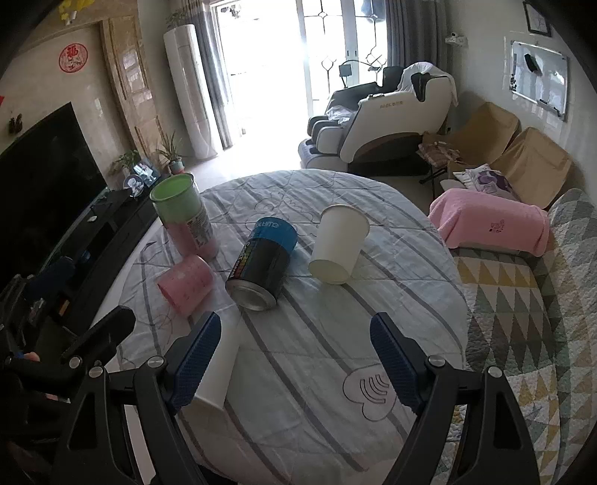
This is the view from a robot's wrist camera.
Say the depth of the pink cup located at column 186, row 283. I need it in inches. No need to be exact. Roughly 10 in from the viewpoint.
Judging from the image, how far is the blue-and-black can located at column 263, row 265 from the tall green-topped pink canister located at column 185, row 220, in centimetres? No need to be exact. approx 13 cm
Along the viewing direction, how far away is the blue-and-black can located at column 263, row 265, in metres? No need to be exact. 0.26 m.
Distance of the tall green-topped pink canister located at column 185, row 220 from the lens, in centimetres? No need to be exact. I'd estimate 28 cm.
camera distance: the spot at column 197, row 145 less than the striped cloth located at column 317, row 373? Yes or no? No.
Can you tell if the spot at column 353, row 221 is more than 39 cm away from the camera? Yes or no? No.
